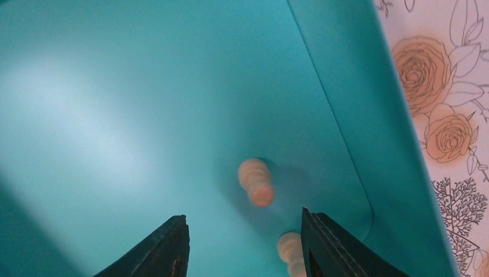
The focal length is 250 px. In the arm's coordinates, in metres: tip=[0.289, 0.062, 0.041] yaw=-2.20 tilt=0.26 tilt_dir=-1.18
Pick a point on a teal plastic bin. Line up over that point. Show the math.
Teal plastic bin: pixel (158, 89)
Going straight down, the gripper lands at: (242, 192)
Offset right in the picture ≈ -0.037 m
Offset up in the picture ≈ 0.053 m
Picture right, in the arm's axes = (cos(yaw), sin(yaw)) = (cos(-2.20), sin(-2.20)) = (-0.589, -0.808)
Picture up, in the arm's axes = (-sin(yaw), cos(yaw)) = (0.808, -0.589)
Move = offset right × picture right + offset up × picture up = -0.037 × (-0.589, -0.808) + 0.053 × (0.808, -0.589) = (0.065, -0.001) m
Target = tip + move = (0.289, 0.062) + (0.065, -0.001) = (0.354, 0.061) m
Distance to move = √(0.065² + (-0.001)²) = 0.065 m
Lined up before the move (within 0.02 m)? 0.065 ≥ 0.02, so no
